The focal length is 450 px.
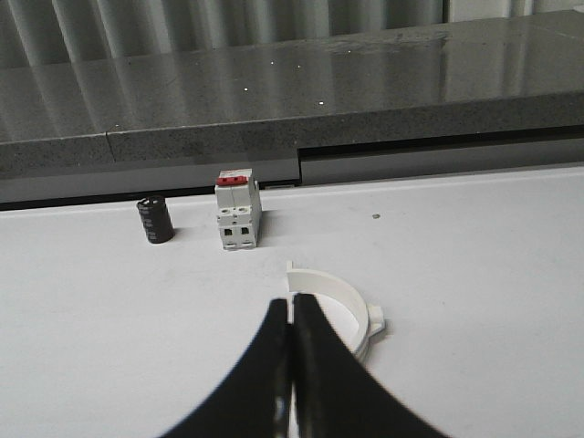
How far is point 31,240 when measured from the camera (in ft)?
1.762

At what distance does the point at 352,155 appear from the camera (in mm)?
577

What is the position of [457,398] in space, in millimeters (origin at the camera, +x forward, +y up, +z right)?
(293, -123, 109)

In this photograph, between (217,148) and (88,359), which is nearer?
(88,359)

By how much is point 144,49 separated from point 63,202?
0.621 meters

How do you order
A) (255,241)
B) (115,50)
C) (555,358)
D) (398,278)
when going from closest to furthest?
(555,358) → (398,278) → (255,241) → (115,50)

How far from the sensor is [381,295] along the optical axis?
0.388 metres

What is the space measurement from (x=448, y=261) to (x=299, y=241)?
148 mm

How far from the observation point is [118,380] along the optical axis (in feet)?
1.104

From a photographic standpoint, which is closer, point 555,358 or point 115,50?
point 555,358

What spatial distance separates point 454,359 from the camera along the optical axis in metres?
0.320

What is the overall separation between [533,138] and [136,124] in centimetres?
49.6

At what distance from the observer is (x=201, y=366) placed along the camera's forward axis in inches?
13.38

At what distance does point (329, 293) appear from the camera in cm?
38.8

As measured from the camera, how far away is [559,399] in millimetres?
284

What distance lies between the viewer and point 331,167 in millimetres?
583

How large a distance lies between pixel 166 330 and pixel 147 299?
0.166ft

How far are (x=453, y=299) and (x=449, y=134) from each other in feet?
0.771

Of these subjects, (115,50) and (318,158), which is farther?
(115,50)

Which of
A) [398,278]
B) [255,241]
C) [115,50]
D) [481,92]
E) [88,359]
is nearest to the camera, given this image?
[88,359]

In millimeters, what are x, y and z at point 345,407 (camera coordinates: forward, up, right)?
(67, -29, 8)

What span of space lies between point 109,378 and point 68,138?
12.96 inches

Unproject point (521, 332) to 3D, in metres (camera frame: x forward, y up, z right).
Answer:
(0.336, -0.092, 0.172)
